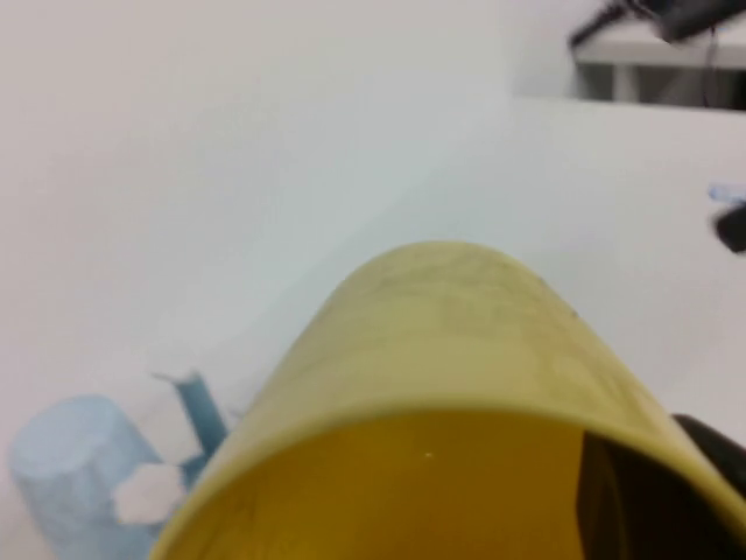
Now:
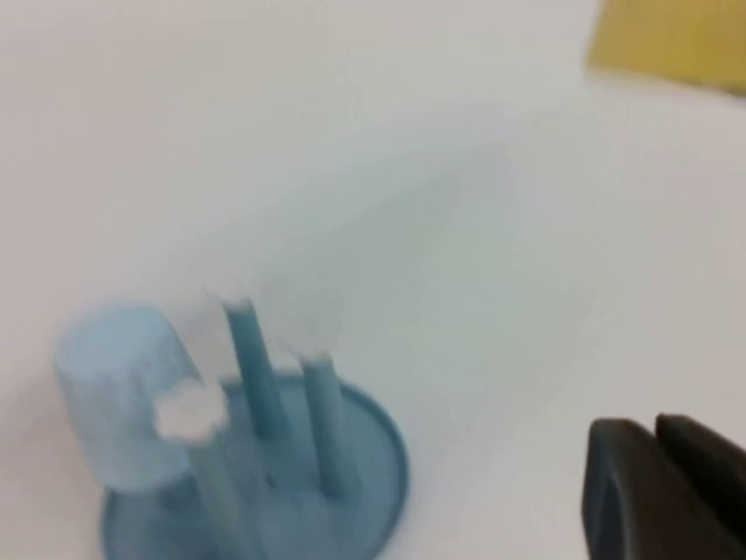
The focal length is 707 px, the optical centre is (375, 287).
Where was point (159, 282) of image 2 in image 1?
[108, 370]
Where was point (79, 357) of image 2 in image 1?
[33, 457]
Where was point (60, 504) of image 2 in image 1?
out of view
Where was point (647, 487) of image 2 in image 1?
on the gripper
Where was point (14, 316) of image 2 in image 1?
out of view
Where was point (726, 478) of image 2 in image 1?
on the gripper
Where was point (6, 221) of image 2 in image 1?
out of view
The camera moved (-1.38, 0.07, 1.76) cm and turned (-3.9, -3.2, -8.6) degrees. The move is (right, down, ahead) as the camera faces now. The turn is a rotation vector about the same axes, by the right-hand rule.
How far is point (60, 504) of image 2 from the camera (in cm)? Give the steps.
Same point in image 1: out of view, so can't triangulate
Depth ≈ 47.9 cm
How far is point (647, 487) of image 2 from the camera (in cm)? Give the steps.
Same point in image 1: it moves with the camera, so can't triangulate
Depth ≈ 8.9 cm
